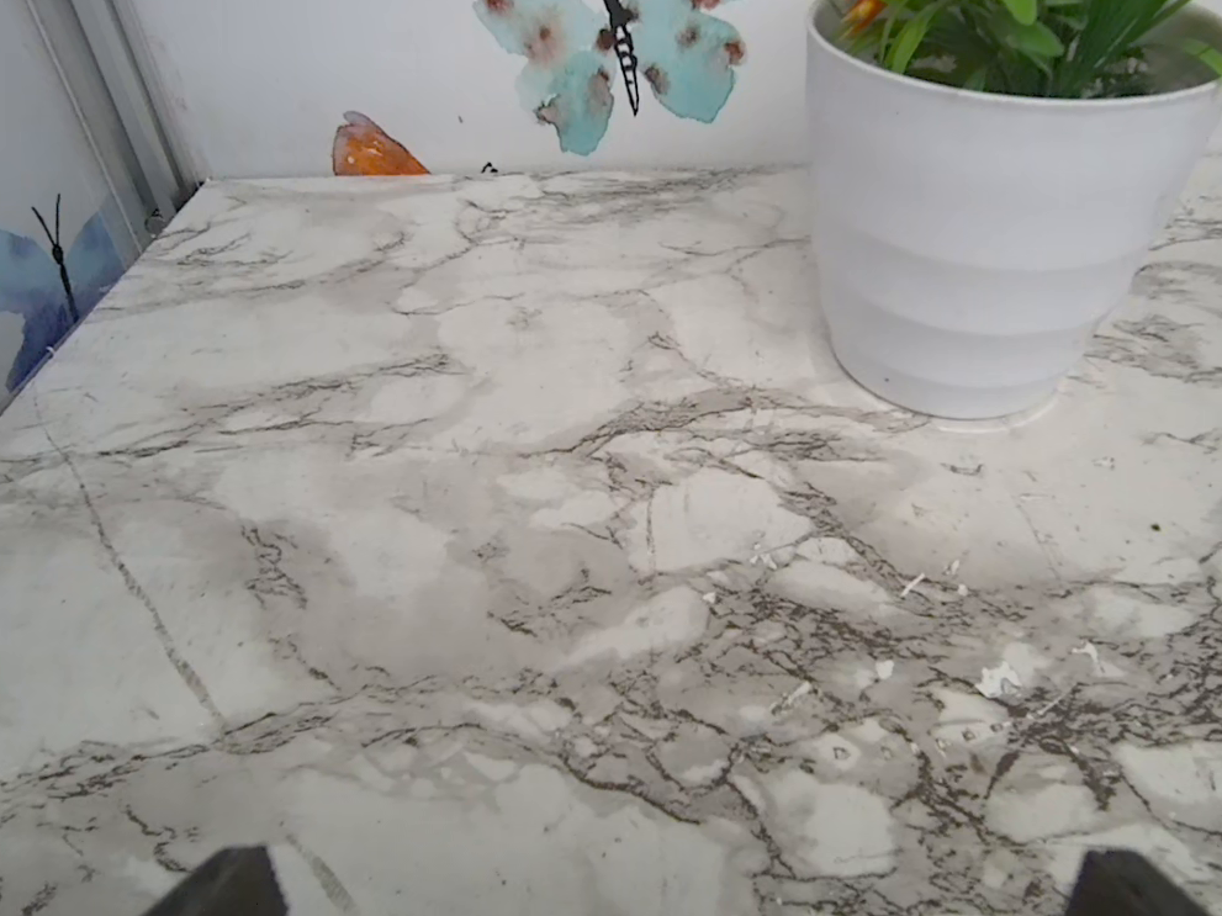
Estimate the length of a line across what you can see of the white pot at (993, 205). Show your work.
Actual span ≈ 10.1 cm
Opposite edges: (815, 196), (1147, 251)
Span in pixels = sqrt((1147 - 815)^2 + (251 - 196)^2) = 337 px
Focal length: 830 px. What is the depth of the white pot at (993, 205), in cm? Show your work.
Distance = focal length * actual span / span in pixels = 830 * 10.1 / 337 = 24.9 cm
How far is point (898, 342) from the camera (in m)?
0.28
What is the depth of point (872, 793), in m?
0.20
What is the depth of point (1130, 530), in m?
0.26
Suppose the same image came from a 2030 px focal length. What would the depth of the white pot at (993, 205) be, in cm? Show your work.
Distance = focal length * actual span / span in pixels = 2030 * 10.1 / 337 = 60.8 cm
